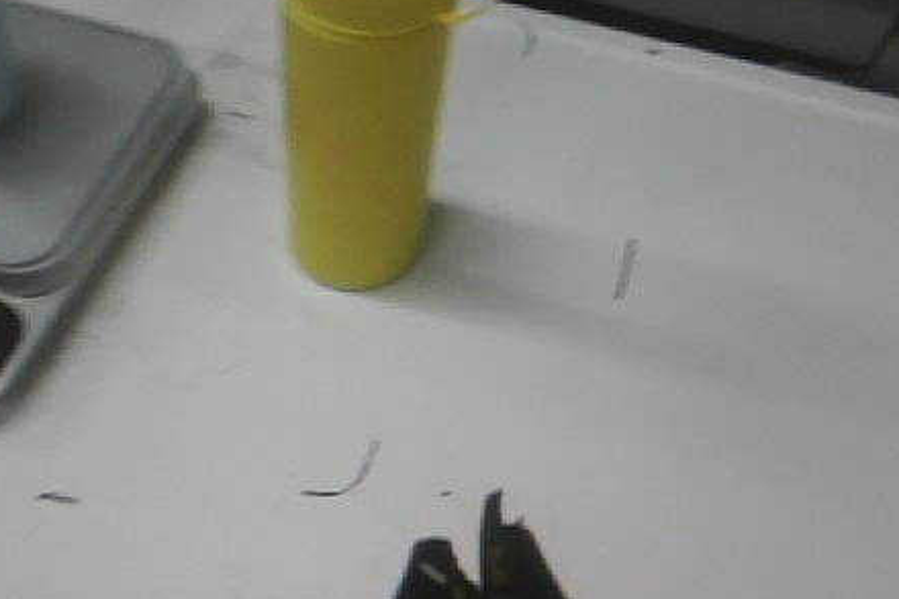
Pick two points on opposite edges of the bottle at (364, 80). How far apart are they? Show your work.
Physical size ≈ 5.6 cm
Opposite edges: (287, 80), (442, 80)
Apparent size = 442 - 287 = 155 px
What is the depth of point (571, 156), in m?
0.515
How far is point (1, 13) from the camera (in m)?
0.405
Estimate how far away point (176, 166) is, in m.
0.483
